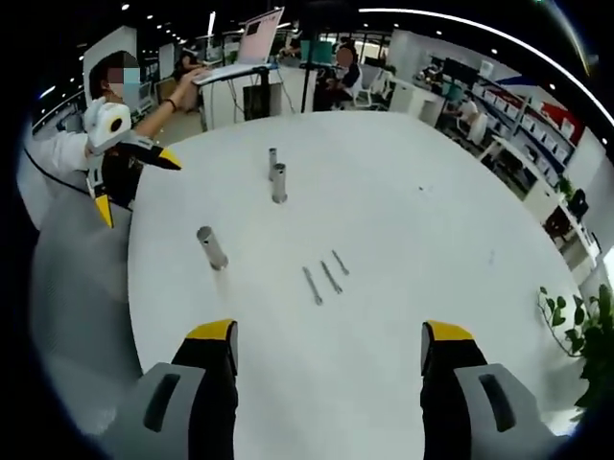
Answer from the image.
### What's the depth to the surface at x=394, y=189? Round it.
Somewhere near 39 centimetres.

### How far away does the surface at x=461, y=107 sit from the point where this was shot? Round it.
250 centimetres from the camera.

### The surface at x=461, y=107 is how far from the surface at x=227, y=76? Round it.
I'd say 400 centimetres.

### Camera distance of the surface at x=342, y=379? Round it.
Approximately 18 centimetres.

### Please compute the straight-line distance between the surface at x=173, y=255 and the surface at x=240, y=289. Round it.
Approximately 12 centimetres.

